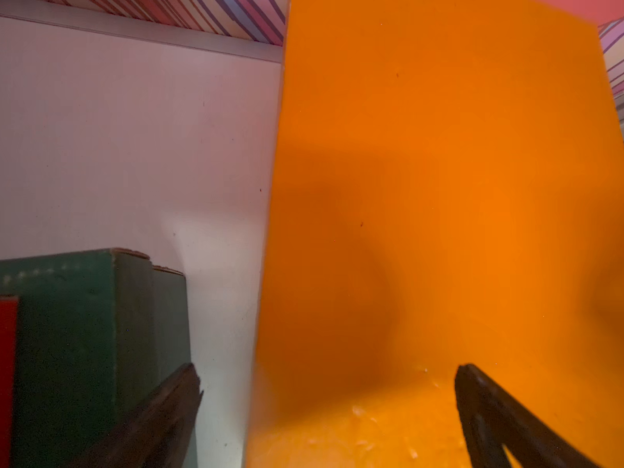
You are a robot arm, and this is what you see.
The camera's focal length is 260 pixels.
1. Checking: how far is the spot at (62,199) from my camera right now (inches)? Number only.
8.2
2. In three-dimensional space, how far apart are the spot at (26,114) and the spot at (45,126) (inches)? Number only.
0.6
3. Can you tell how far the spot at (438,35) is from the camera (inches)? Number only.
6.0
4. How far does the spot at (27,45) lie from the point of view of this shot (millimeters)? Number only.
224
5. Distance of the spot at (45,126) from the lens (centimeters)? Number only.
21.5
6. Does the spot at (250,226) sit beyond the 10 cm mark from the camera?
yes
